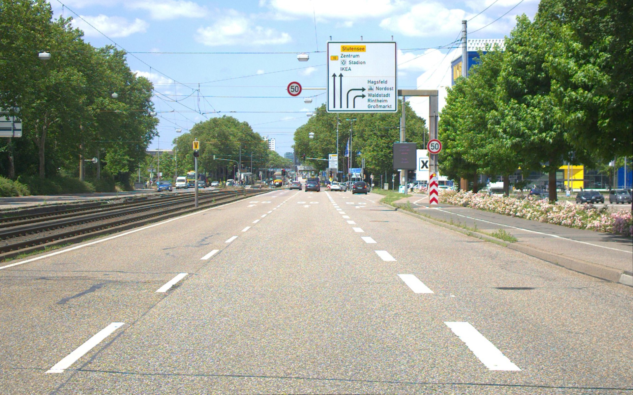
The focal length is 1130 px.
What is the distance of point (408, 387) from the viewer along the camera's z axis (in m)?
7.73

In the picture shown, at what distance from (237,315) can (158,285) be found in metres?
3.16

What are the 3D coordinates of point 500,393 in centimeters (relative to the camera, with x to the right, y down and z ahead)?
(124, 132, 751)

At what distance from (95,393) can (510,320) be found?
17.4ft

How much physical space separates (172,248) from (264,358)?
42.5 feet

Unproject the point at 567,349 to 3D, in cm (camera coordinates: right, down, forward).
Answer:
(212, 130, 947)

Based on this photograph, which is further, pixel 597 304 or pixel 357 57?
pixel 357 57

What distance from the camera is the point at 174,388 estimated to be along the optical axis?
7.58m

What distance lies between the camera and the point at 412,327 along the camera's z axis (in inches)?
425

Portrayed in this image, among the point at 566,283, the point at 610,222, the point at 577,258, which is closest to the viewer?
the point at 566,283

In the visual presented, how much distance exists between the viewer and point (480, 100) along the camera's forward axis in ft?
177

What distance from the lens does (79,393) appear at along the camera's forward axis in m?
7.47

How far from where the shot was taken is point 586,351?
9.42m

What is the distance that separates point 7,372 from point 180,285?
6.53m

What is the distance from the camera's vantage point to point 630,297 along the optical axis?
13665 mm

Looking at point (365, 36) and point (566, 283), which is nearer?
point (566, 283)

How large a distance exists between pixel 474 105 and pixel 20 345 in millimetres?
56452

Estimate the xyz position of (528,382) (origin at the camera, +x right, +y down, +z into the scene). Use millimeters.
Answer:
(1512, 1328, 7961)

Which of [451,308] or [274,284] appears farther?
[274,284]

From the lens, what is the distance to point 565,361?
28.9 feet

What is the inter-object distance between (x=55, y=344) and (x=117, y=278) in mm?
5912

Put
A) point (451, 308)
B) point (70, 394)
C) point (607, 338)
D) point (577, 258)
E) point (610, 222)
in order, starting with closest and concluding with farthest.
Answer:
point (70, 394), point (607, 338), point (451, 308), point (577, 258), point (610, 222)

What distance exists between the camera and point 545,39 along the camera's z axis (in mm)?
42177
